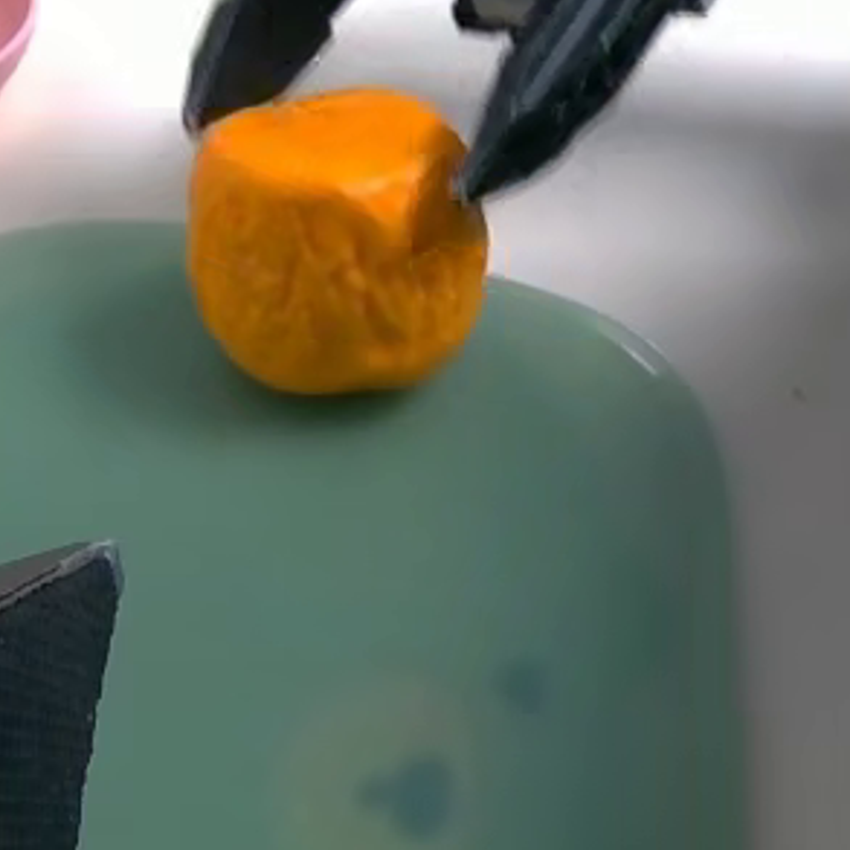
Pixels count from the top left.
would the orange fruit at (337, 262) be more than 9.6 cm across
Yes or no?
No
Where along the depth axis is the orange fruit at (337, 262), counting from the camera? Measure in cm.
Roughly 23.2 cm from the viewpoint.
